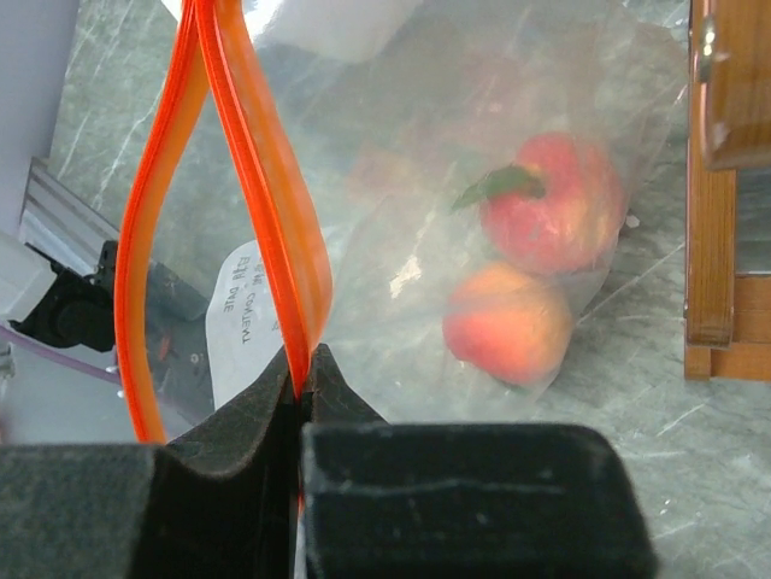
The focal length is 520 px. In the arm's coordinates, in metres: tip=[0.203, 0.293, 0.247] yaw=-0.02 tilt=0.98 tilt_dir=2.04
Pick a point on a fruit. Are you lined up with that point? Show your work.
Fruit: pixel (506, 326)
Going straight down, the gripper lands at: (526, 300)
Error right in the picture ≈ 0.002 m
Error up in the picture ≈ -0.011 m
Picture right, in the arm's axes = (cos(yaw), sin(yaw)) = (cos(-0.02), sin(-0.02)) = (1.000, -0.020)
Picture up, in the arm's axes = (-sin(yaw), cos(yaw)) = (0.020, 1.000)
Move = error right · picture right + error up · picture up = 0.002 · (1.000, -0.020) + (-0.011) · (0.020, 1.000) = (0.002, -0.011) m
Target = tip + move = (0.203, 0.293) + (0.002, -0.011) = (0.205, 0.282) m
Length of the move = √(0.002² + (-0.011)²) = 0.011 m
Lined up (within 0.02 m)? 0.011 < 0.02, so yes
